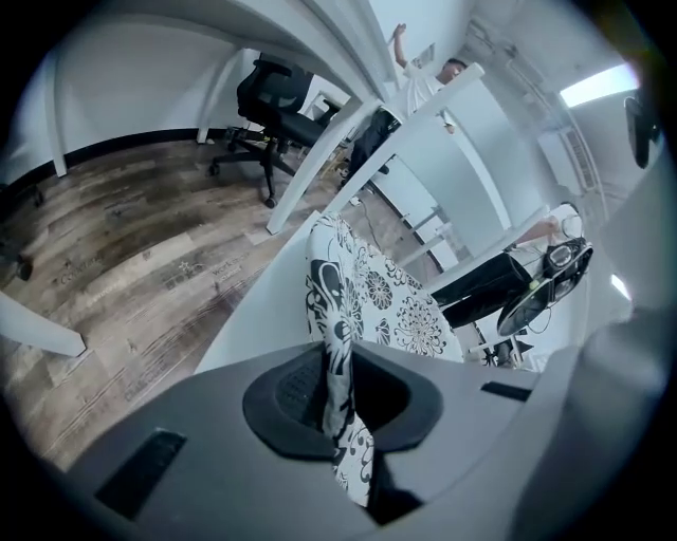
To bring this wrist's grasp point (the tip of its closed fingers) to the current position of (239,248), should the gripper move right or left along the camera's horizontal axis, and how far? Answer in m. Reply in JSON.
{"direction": "left", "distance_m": 0.408}

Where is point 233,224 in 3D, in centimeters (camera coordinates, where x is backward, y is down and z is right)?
(-61.9, -19.3, -45.8)

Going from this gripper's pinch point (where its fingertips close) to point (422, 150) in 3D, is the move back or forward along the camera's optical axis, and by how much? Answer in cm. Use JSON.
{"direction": "forward", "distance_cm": 10.9}

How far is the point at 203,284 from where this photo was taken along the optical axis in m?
0.45

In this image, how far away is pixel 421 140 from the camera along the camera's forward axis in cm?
20.9

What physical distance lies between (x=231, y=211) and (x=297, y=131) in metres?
0.46

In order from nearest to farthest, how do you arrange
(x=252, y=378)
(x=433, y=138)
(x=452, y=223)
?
1. (x=252, y=378)
2. (x=433, y=138)
3. (x=452, y=223)

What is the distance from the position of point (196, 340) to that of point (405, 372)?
0.57m

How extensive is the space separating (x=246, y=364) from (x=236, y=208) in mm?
807

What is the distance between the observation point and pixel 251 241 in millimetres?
644

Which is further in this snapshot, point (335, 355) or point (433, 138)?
point (433, 138)

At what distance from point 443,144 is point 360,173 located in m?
0.16

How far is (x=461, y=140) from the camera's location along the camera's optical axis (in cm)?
19.5

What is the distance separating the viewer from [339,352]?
0.08 meters

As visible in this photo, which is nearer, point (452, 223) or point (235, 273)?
point (452, 223)

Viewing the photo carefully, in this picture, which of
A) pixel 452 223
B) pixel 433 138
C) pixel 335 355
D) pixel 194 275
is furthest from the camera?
pixel 194 275

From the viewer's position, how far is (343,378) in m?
0.08

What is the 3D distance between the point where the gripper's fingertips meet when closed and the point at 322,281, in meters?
0.05

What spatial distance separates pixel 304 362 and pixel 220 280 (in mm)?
577

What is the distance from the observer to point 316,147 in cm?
45.7

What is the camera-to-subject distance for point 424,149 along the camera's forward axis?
0.22 meters

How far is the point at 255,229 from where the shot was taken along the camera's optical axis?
68.3cm

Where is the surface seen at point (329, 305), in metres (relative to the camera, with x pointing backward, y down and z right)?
(-0.093, 0.023, -0.005)

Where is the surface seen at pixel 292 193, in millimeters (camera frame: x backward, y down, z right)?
(-590, -297, -178)

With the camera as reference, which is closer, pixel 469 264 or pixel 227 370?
pixel 227 370

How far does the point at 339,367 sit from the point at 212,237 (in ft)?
2.28

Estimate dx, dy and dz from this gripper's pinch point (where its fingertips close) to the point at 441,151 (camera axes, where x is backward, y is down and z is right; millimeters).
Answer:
(-103, -259, 175)
